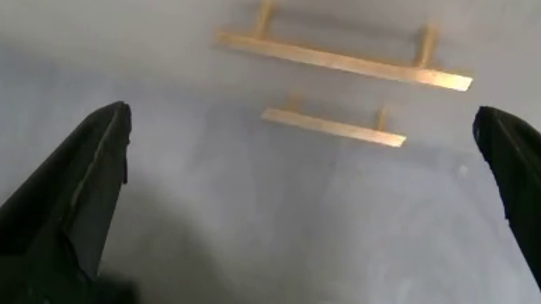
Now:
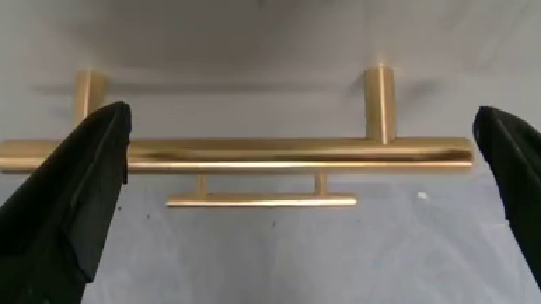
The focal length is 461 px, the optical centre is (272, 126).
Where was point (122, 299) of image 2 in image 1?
[202, 190]
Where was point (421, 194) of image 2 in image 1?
[463, 167]
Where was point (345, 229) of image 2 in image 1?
[391, 180]
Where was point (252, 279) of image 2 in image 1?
[306, 201]
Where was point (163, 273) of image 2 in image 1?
[237, 179]
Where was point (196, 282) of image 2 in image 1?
[262, 192]
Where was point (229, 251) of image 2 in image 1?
[292, 174]
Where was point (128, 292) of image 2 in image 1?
[208, 186]
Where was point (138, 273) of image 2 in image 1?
[218, 174]
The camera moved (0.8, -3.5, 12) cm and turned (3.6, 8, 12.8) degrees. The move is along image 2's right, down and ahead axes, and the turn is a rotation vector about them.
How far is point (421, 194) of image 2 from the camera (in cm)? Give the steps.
Same point in image 1: (463, 167)
Lens distortion: small
With the camera's turn undone = (463, 167) rotated by (-3.6, -8, -12.8) degrees = (400, 159)
Disparity in y = 159 - 194 = -35 px
Pixels from centre = 159 - 126 = 33 px
Depth = (focal length * move down - pixels from centre * move ahead) / disparity = (461 * (-3.5) - 33 * 12) / (-35) = (-1613.5 - 396) / (-35) = -2009.5 / (-35) = 57.4 cm
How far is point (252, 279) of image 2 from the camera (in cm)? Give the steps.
Same point in image 1: (306, 201)
Lens distortion: small
With the camera's turn undone = (306, 201) rotated by (-3.6, -8, -12.8) degrees = (261, 228)
Disparity in y = 228 - 279 = -51 px
Pixels from centre = 228 - 126 = 102 px
Depth = (focal length * move down - pixels from centre * move ahead) / disparity = (461 * (-3.5) - 102 * 12) / (-51) = (-1613.5 - 1224) / (-51) = -2837.5 / (-51) = 55.6 cm
